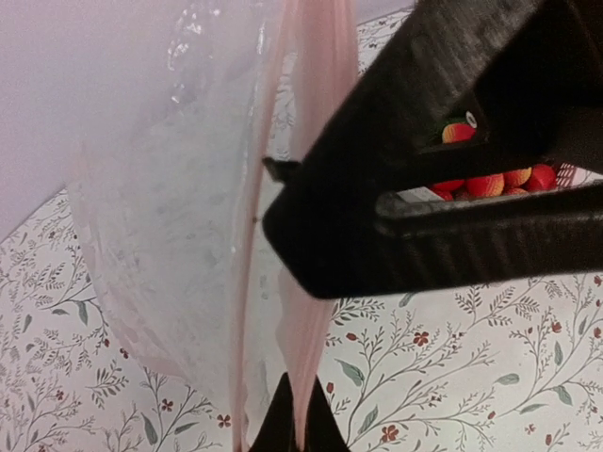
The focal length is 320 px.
Prompt: How far into the scene is the spot at pixel column 60, row 212, counting from the camera? In millimetres, please.
Response: 424

Prompt: Is the spot at pixel column 234, row 114 more in the foreground than the spot at pixel column 255, row 323?
Response: Nope.

Prompt: Give an estimate of the distance between the spot at pixel column 452, row 170 and the spot at pixel column 256, row 298. In millimetres, please.
Response: 230

Prompt: How far from the camera would you say the spot at pixel column 452, row 170 is? In millimetres, please.
Response: 93

Prompt: I'd like the distance from the camera to the spot at pixel column 104, row 433. In millimetres, please.
Response: 252

Prompt: I'm trying to tell which is farther from the camera, the spot at pixel column 199, row 191 or the spot at pixel column 256, row 298.
Response: spot at pixel column 199, row 191

